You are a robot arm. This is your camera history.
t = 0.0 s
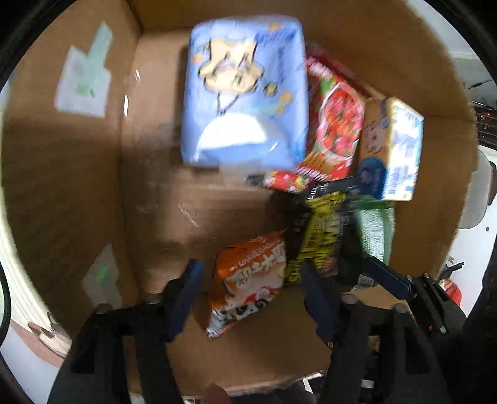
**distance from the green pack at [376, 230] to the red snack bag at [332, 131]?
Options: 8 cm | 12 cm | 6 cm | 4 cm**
8 cm

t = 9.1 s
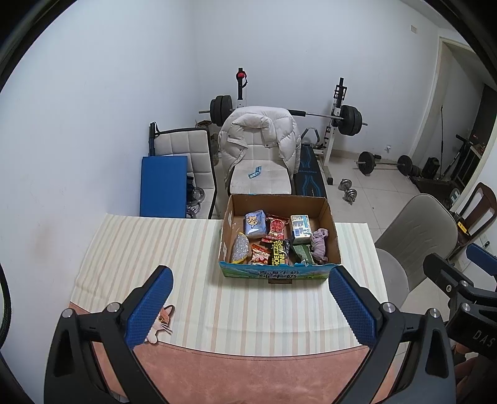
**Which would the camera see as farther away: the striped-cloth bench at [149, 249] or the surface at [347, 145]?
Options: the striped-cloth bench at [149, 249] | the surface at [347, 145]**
the surface at [347, 145]

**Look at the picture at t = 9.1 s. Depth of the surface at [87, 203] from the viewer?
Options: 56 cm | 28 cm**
56 cm

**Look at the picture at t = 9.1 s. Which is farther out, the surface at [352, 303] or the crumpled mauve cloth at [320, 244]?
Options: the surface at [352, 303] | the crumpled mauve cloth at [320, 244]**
the crumpled mauve cloth at [320, 244]

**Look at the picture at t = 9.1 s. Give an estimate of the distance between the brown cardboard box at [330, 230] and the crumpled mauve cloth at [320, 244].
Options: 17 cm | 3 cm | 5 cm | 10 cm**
5 cm

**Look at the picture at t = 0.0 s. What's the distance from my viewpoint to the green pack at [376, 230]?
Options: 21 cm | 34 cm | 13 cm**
13 cm

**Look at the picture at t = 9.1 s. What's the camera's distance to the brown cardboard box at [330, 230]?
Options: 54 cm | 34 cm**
54 cm

